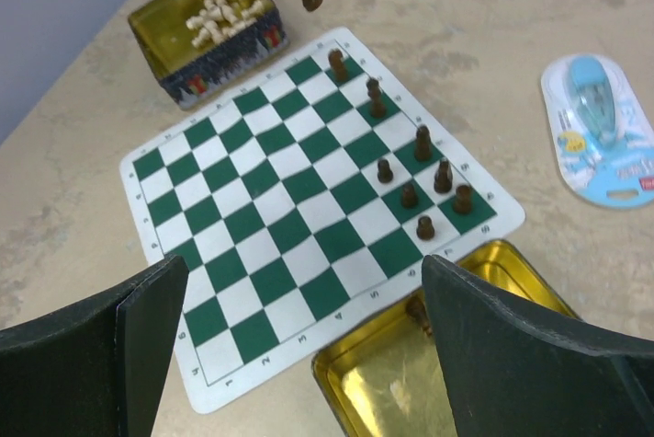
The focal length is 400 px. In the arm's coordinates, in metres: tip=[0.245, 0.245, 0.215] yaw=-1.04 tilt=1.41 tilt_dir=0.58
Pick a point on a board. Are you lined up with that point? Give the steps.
Board: pixel (261, 200)
Going straight down, the gripper lands at: (378, 359)
Gap right in the picture ≈ -0.107 m
Gap up in the picture ≈ 0.166 m
Picture right, in the arm's axes = (cos(yaw), sin(yaw)) = (cos(-1.04), sin(-1.04)) = (0.506, -0.862)
Picture up, in the arm's axes = (-sin(yaw), cos(yaw)) = (0.862, 0.506)
Move = gap right × picture right + gap up × picture up = -0.107 × (0.506, -0.862) + 0.166 × (0.862, 0.506) = (0.089, 0.176) m
New position = tip + move = (0.245, 0.245) + (0.089, 0.176) = (0.334, 0.421) m
Distance to move = √(0.089² + 0.176²) = 0.197 m
Lined up (within 0.02 m)? 0.197 ≥ 0.02, so no
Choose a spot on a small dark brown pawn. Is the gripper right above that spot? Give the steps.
Small dark brown pawn: pixel (425, 232)
Going straight down, the gripper lands at: (378, 359)
Gap right in the picture ≈ 0.051 m
Gap up in the picture ≈ 0.101 m
Picture right, in the arm's axes = (cos(yaw), sin(yaw)) = (cos(-1.04), sin(-1.04)) = (0.506, -0.862)
Picture up, in the arm's axes = (-sin(yaw), cos(yaw)) = (0.862, 0.506)
Move = gap right × picture right + gap up × picture up = 0.051 × (0.506, -0.862) + 0.101 × (0.862, 0.506) = (0.113, 0.007) m
New position = tip + move = (0.245, 0.245) + (0.113, 0.007) = (0.358, 0.252) m
Distance to move = √(0.113² + 0.007²) = 0.113 m
Lined up (within 0.02 m)? 0.113 ≥ 0.02, so no
